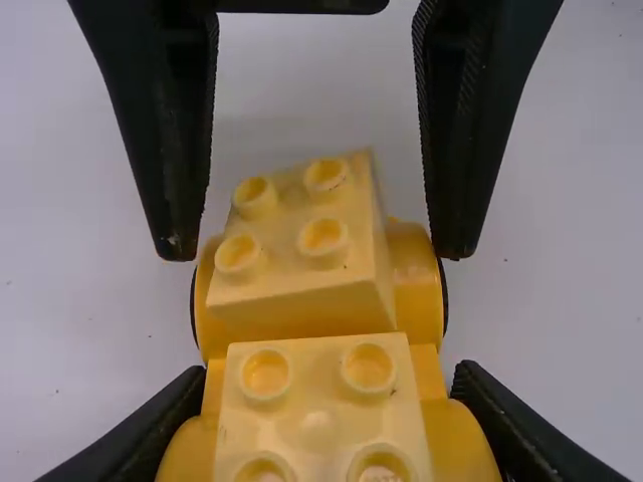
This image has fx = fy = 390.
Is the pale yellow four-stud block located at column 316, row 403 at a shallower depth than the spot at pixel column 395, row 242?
Yep.
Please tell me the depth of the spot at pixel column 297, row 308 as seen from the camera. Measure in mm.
That's 72 mm.
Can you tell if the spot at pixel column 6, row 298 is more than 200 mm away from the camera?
Nope.
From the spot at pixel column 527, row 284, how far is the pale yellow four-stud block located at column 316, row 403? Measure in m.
Close to 0.089 m.
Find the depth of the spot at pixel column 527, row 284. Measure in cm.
I'd say 12.1 cm.
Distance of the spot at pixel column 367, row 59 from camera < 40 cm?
Yep.
